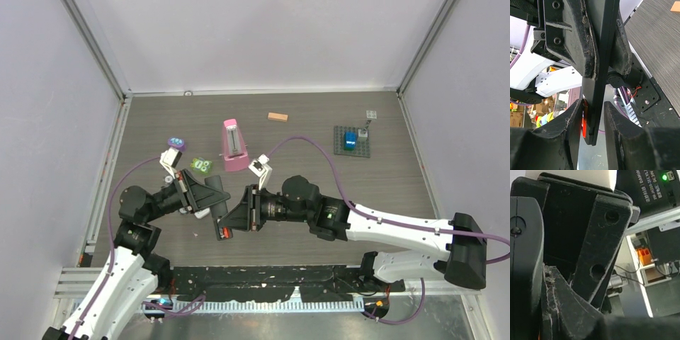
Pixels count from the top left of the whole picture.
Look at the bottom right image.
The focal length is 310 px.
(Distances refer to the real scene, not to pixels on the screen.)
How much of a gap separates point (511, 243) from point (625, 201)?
0.115 metres

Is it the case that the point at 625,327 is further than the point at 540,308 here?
No

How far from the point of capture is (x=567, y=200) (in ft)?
0.634

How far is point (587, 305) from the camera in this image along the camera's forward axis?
94 millimetres

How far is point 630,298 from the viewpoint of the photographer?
114.1 cm

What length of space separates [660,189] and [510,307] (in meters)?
0.199

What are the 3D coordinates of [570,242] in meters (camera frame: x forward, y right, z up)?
(0.202, -0.016, 0.008)

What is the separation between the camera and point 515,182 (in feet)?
0.587

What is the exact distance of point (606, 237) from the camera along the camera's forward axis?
186mm

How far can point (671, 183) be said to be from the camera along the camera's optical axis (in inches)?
10.27

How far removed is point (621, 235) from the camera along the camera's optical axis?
0.186 m

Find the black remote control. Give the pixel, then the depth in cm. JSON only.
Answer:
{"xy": [519, 247], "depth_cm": 8.7}

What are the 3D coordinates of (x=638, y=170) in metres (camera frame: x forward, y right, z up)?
(0.261, 0.035, 0.069)

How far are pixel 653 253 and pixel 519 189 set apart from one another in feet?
3.110

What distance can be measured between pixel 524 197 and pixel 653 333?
0.229 feet

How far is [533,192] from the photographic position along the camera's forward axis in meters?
0.181
